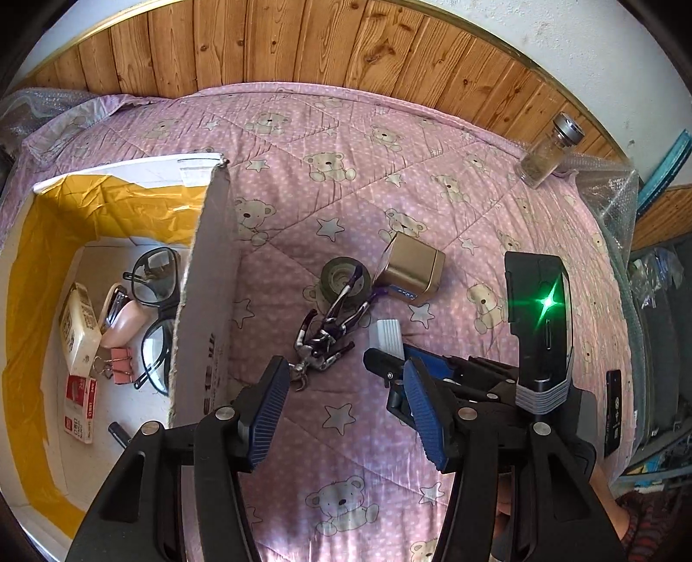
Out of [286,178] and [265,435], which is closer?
[265,435]

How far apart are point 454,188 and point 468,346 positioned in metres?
0.232

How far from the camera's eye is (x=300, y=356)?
0.214m

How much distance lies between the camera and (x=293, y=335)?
226 millimetres

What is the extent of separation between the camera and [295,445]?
0.191 m

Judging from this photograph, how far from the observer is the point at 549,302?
0.090 meters

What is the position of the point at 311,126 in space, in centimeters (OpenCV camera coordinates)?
(-5.2, -24.8, 33.6)

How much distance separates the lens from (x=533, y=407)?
90mm

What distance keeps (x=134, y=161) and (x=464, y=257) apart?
0.342 m

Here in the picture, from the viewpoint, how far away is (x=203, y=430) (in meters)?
0.065

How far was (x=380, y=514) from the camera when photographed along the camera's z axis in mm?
178

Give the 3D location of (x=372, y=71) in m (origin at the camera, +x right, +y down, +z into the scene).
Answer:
(0.045, -0.385, 0.342)

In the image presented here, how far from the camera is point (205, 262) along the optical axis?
125 mm

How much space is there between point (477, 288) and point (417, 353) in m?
0.133

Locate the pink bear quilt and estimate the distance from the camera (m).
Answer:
(346, 484), 0.185 m

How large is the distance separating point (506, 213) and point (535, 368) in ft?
1.169

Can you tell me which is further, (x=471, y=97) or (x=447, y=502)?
(x=471, y=97)
